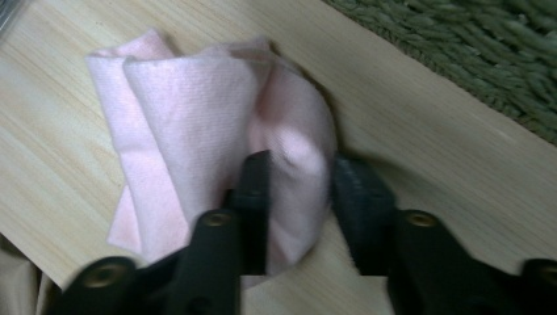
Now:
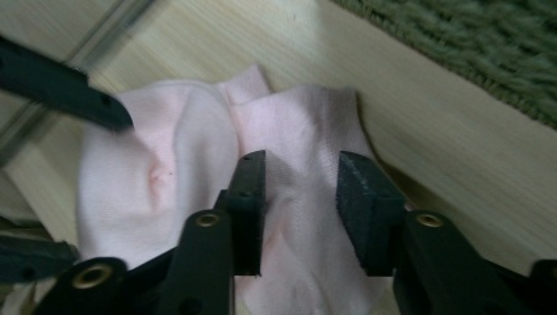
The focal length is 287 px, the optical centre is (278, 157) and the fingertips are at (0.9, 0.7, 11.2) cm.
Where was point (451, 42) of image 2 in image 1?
[359, 1]
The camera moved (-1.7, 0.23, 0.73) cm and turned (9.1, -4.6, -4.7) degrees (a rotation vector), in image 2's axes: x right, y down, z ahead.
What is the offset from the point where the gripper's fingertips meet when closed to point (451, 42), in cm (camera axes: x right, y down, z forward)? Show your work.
Same point in image 1: (359, 1)
Lens distortion: small
With the camera's turn undone = (359, 1) rotated by (-9.1, 4.6, 4.7) degrees = (388, 60)
Parallax in x = 388 − 451 = -63 px
Pixels from centre = 388 − 278 = 110 px
Depth = (focal length × move right − pixels from centre × move ahead) / parallax = (287 × (-1.7) − 110 × 0.73) / (-63) = (-487.9 − 80.3) / (-63) = -568.2 / (-63) = 9.0 cm
Right of the camera = (x − centre x) × depth / focal length = (451 − 278) × 9.0 / 287 = 5.4 cm
Down from the camera = (y − centre y) × depth / focal length = (42 − 157) × 9.0 / 287 = -3.6 cm
Offset = (right, down, depth) − fingertips = (5.4, -3.6, 9.0) − (0.9, 0.7, 11.2) = (4.5, -4.3, -2.2) cm
Between the fingers? no
